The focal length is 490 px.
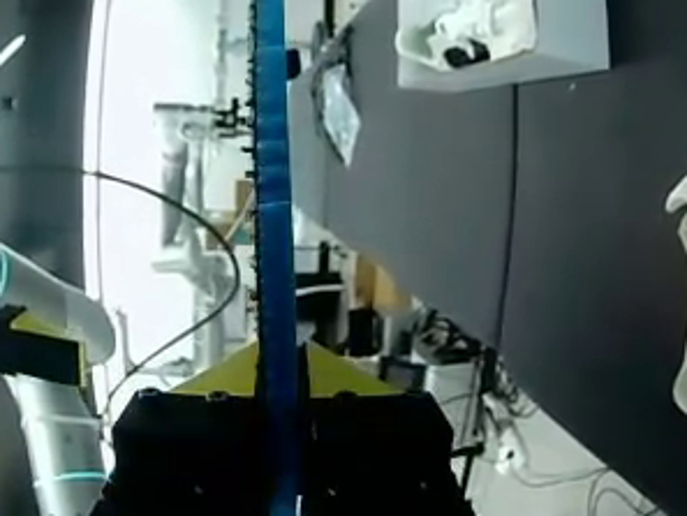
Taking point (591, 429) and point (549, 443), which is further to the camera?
point (549, 443)

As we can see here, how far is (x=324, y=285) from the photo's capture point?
4.558 meters

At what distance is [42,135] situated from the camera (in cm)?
400.5

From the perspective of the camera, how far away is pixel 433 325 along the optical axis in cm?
236.9

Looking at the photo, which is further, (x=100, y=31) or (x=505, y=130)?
(x=100, y=31)

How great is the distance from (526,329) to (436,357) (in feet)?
4.819

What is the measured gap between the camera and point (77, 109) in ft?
13.282

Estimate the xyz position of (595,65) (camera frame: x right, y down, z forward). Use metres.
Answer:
(0.258, -0.178, 0.417)

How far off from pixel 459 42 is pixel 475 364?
1.650 metres

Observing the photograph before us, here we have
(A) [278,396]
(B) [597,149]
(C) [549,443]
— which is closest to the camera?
(A) [278,396]

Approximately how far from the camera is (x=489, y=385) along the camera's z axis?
2.019 metres

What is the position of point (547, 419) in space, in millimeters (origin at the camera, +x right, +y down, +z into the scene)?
(762, 626, 1658)

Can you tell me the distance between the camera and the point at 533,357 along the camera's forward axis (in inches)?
22.85

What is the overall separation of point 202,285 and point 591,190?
1.315 metres

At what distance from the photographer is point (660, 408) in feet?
1.204

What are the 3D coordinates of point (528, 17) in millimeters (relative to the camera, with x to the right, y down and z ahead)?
(206, -246, 453)

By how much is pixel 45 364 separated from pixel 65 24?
196.84 inches

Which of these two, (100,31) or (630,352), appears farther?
(100,31)

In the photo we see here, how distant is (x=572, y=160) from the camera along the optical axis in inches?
19.51

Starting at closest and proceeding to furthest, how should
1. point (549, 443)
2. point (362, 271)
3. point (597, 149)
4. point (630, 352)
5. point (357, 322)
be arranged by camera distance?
point (630, 352)
point (597, 149)
point (549, 443)
point (357, 322)
point (362, 271)

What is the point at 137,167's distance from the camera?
14.135 feet

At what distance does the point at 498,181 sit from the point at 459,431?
1.690m

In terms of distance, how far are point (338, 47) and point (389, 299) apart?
1.661 m
